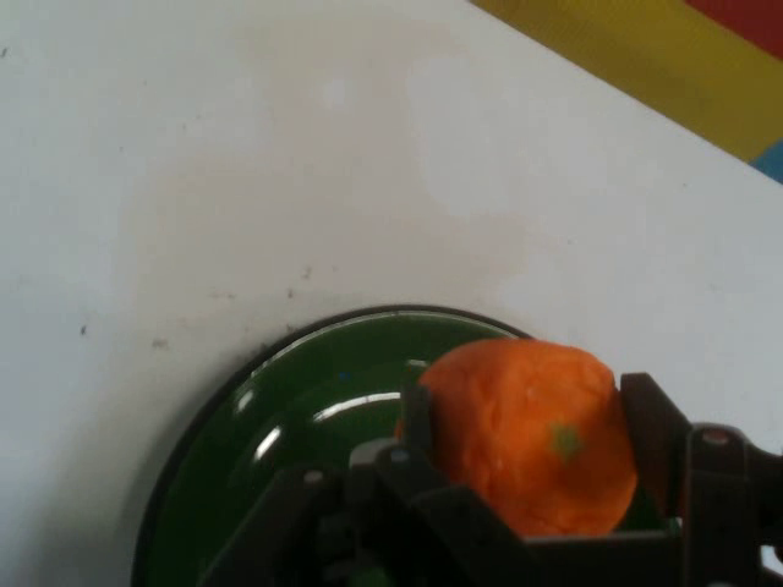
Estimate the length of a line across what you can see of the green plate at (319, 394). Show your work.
Actual size ~ 15.6 cm
Edges: (139, 536), (441, 308)
Size in pixels = sqrt((441 - 139)**2 + (536 - 308)**2) = 378 px
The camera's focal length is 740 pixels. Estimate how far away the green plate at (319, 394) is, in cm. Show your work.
Distance from the camera = focal length * actual size / size in pixels = 740 * 15.6 / 378 = 30.5 cm
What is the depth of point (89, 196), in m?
0.325
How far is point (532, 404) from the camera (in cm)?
16.6
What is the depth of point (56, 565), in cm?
27.3
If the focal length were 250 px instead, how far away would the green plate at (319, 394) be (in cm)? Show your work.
Distance from the camera = focal length * actual size / size in pixels = 250 * 15.6 / 378 = 10.3 cm
